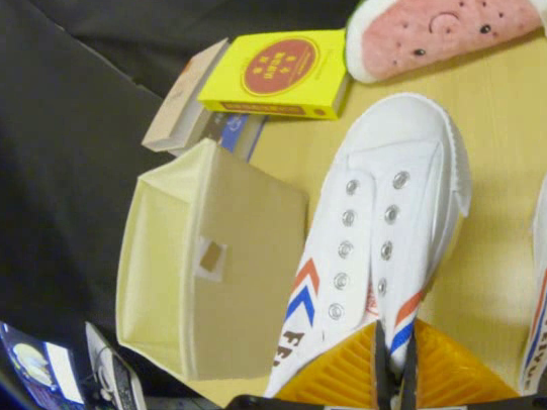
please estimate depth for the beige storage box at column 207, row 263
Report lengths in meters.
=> 0.293 m.
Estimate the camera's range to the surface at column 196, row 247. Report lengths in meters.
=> I'd estimate 0.287 m.
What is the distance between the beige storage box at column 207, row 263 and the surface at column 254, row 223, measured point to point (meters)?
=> Roughly 0.078 m.
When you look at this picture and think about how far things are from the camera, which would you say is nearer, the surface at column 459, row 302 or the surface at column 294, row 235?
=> The surface at column 459, row 302, by the look of it.
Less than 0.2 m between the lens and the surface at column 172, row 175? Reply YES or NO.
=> NO
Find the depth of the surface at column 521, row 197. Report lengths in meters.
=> Maybe 0.235 m.
